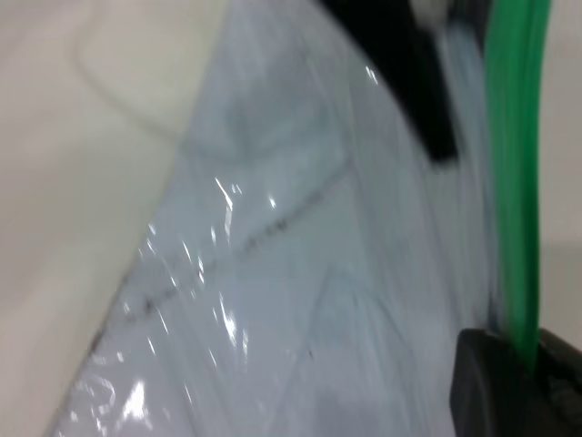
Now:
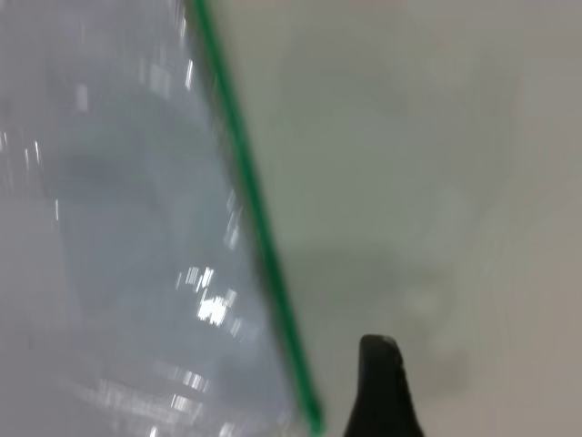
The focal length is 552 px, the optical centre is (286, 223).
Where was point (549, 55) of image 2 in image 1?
out of view
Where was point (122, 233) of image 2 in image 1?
[301, 213]
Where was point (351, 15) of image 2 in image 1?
out of view
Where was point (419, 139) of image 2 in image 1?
out of view
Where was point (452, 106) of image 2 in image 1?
out of view
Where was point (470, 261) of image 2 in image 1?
out of view
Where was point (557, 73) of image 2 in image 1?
out of view
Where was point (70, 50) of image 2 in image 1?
out of view
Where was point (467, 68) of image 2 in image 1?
out of view
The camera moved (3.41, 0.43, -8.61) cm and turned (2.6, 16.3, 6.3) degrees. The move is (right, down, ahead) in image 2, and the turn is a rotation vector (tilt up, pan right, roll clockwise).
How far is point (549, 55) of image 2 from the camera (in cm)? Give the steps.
Same point in image 1: out of view, so can't triangulate
Estimated depth: about 38.9 cm
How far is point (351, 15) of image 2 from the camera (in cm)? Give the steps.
Same point in image 1: out of view, so can't triangulate
Estimated depth: about 37.4 cm
